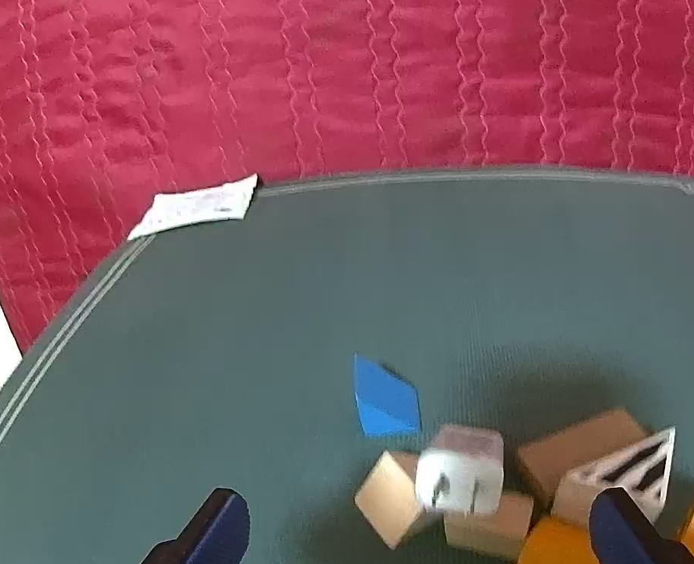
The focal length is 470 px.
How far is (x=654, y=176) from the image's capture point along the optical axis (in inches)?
19.45

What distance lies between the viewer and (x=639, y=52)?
453mm

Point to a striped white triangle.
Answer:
(633, 474)

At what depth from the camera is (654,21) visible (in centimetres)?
42.9

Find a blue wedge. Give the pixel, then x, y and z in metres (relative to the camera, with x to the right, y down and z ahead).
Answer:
(386, 398), at (0.018, 0.054, 0.211)

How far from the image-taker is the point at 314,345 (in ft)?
0.930

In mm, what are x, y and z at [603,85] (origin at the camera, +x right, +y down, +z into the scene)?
(301, -260, 486)

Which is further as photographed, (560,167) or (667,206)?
(560,167)

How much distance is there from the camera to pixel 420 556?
154mm

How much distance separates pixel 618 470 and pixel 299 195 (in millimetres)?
447

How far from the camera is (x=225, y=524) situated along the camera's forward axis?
91 mm

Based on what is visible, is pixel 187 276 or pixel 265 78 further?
pixel 265 78

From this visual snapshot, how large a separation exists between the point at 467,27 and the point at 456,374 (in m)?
0.432

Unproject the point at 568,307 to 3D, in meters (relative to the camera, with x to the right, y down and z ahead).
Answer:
(0.142, 0.014, 0.279)

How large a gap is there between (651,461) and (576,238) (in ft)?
0.850

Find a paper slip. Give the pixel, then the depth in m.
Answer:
(198,202), 0.543 m

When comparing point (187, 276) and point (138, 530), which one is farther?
point (187, 276)

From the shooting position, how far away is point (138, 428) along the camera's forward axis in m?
0.242

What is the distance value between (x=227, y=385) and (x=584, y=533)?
20.4 cm

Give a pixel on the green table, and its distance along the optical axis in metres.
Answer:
(342, 282), 0.344 metres

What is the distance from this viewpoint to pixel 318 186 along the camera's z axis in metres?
0.539

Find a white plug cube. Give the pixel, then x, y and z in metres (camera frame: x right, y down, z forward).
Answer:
[462,470], at (0.038, 0.063, 0.144)
